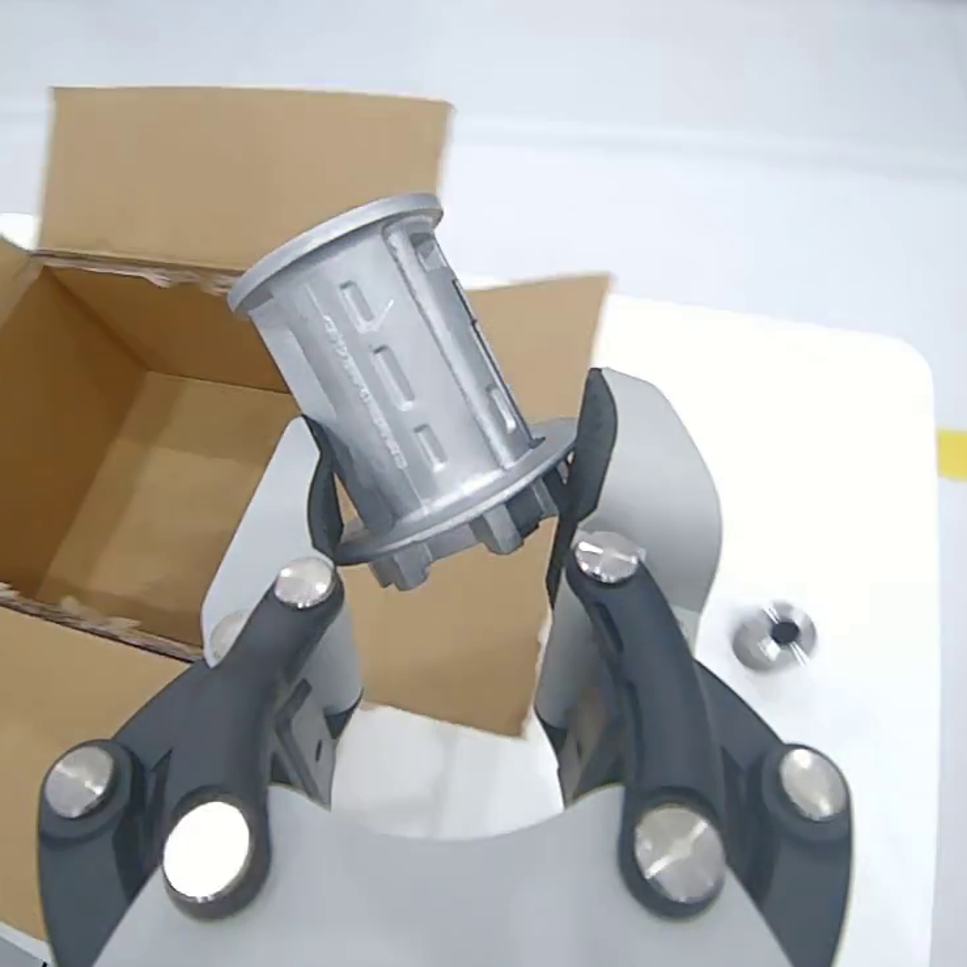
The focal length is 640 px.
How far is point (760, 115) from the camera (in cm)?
151.4
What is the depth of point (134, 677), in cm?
30.1
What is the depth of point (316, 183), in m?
0.400
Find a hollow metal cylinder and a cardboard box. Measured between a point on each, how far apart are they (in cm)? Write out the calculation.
Hollow metal cylinder: pixel (363, 314), depth ≈ 11.6 cm
Cardboard box: pixel (37, 449), depth ≈ 47.8 cm
Offset in the image plane ≈ 31.4 cm
Depth offset = 47.8 − 11.6 = 36.2 cm
Total distance = √(offset in the image plane² + depth offset²) = √(31.4² + 36.2²) = 47.9 cm
